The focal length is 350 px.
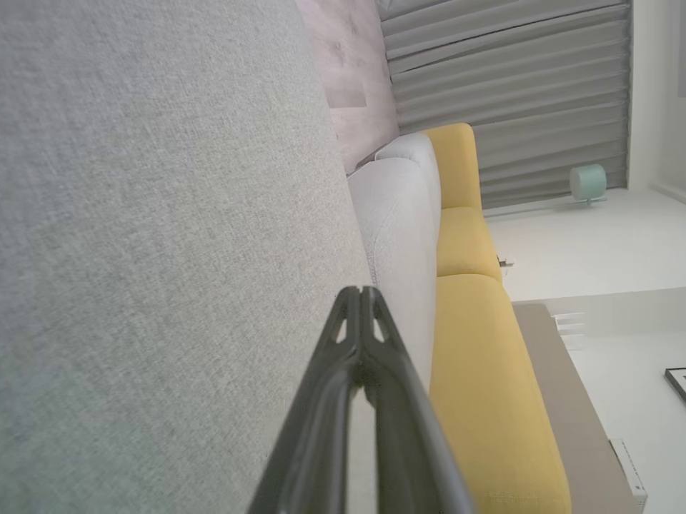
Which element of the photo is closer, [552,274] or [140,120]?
[140,120]

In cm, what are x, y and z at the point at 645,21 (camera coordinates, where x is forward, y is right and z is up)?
(261.6, 240.8, 188.8)

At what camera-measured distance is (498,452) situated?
0.787 metres

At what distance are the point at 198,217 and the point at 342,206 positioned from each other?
0.680ft

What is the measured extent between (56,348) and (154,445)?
0.050 metres

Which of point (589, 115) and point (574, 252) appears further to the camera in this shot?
point (589, 115)

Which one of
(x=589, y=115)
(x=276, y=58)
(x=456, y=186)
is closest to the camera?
(x=276, y=58)

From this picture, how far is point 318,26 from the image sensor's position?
150.6 centimetres

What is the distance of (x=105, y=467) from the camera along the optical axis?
10.8 centimetres

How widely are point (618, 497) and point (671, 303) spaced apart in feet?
4.202

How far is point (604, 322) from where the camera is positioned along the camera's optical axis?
5.849 feet

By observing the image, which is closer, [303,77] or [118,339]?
[118,339]

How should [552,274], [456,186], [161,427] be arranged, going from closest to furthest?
[161,427] < [552,274] < [456,186]

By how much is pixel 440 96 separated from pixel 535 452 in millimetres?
3216

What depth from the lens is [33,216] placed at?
0.330ft

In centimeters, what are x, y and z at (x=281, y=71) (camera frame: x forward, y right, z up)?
(26.9, -4.7, 14.0)

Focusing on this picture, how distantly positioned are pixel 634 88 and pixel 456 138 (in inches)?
67.14

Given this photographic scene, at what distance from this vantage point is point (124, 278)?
123 mm

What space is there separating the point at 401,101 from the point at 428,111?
273 mm

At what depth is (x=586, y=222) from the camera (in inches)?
104.95

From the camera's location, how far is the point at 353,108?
1897 mm

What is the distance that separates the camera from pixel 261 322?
0.188m

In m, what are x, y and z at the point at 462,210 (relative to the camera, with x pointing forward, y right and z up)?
(2.610, 0.901, 0.354)
